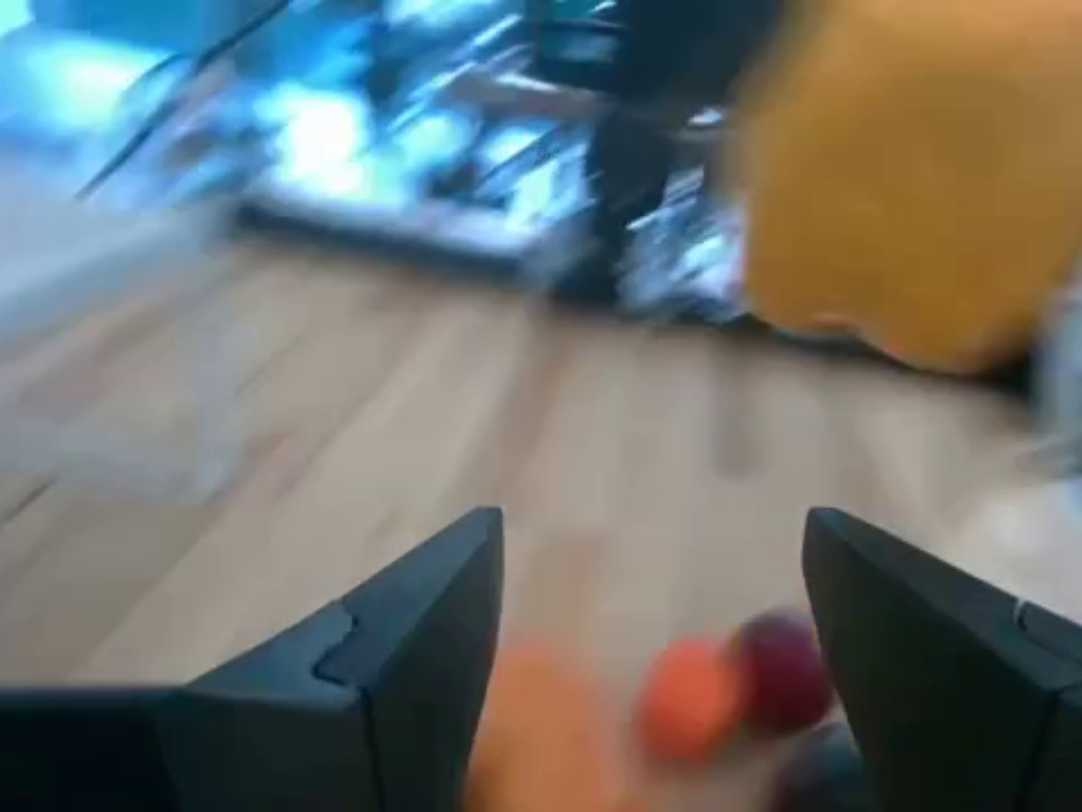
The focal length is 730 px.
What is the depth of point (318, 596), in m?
0.31
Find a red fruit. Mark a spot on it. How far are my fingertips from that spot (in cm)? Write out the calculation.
Where the fingertips would meet: at (667, 541), depth ≈ 11.0 cm
Red fruit: at (778, 650), depth ≈ 27.2 cm
Forward = object depth − fingertip depth = 27.2 − 11.0 = 16.2 cm
Right of the fingertips ≈ 5.7 cm
Down from the fingertips ≈ 6.9 cm
Straight-line distance = √(forward² + right² + down²) = √(16.2² + 5.7² + 6.9²) = 18.5 cm
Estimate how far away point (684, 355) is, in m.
0.60
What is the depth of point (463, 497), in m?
0.39
